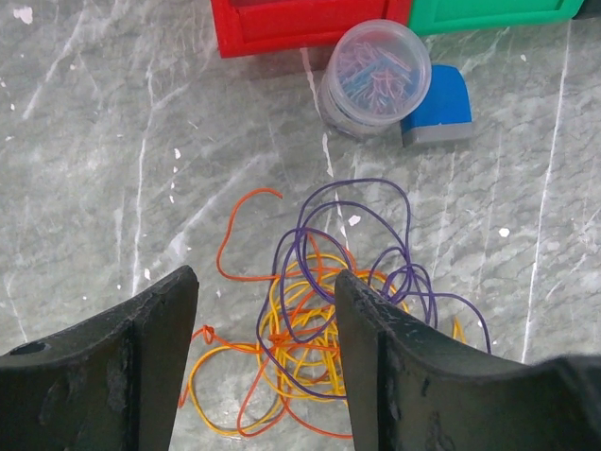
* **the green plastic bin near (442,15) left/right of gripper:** Right.
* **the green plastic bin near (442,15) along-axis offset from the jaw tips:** 19 centimeters.
